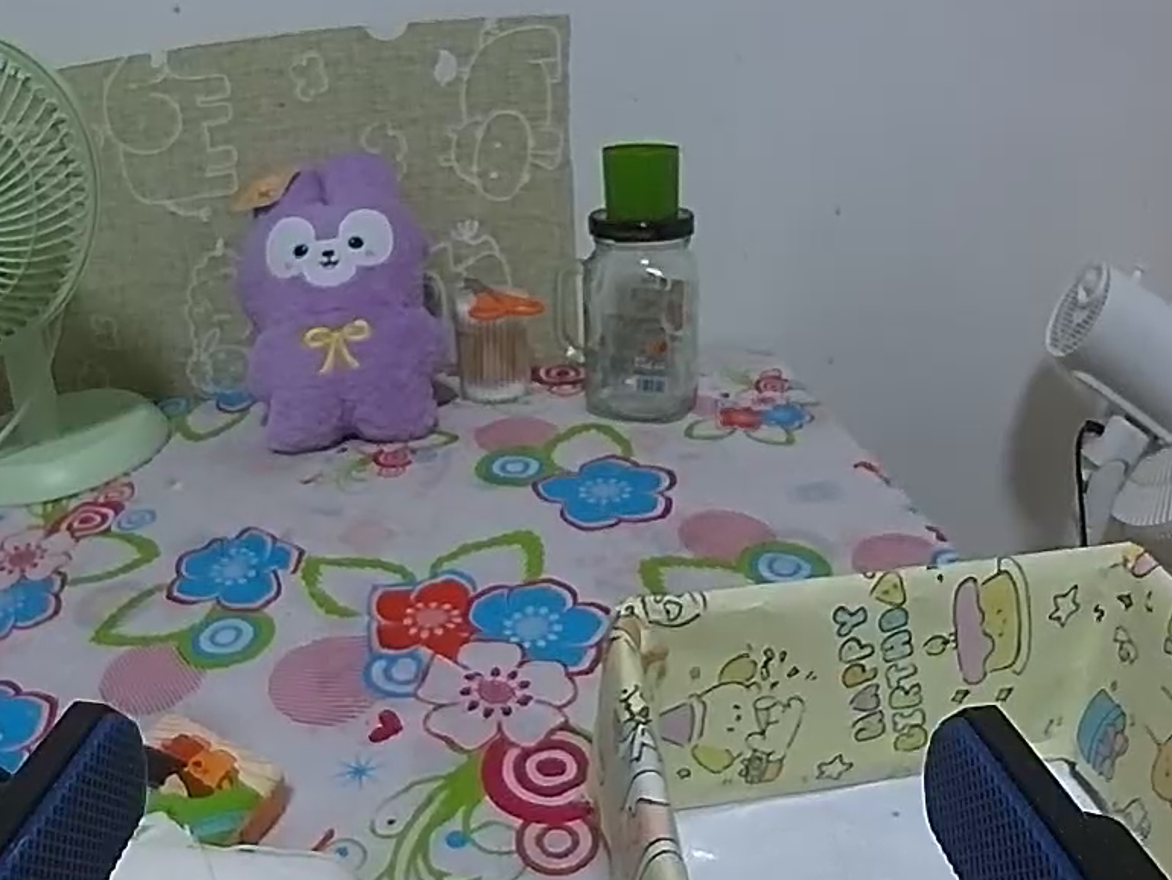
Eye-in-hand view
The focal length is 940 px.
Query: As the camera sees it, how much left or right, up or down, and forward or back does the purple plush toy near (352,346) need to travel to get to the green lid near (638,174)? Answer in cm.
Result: 18.8 to the right, 11.0 up and 2.3 back
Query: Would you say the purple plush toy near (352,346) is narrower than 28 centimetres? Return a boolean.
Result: true
